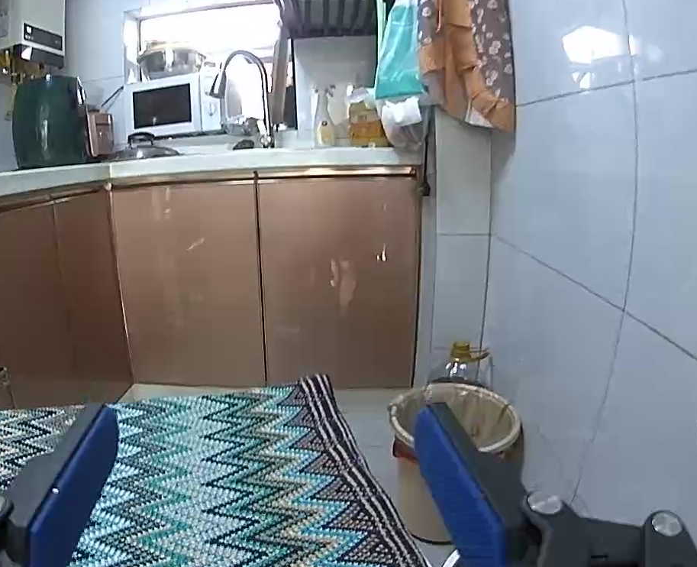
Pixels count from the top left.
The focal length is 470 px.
Q1. How far back from the lens is the surface at 255,197?
Options: 1.27 meters | 7.33 meters | 2.28 meters | 4.09 meters
A1. 1.27 meters

Q2. How far does the surface at 614,143 lie from the point of view of this shot?
Options: 0.81 meters | 0.56 meters
A2. 0.56 meters

Q3. Am I right that the surface at 400,213 is closer to the camera than the surface at 91,439, or not?
Options: Yes | No
A3. No

Q4. Is the surface at 549,521 further away from the camera than the surface at 174,82?
Options: No | Yes
A4. No

Q5. the surface at 141,96 further than 0.67 meters from cam
Options: Yes | No
A5. Yes

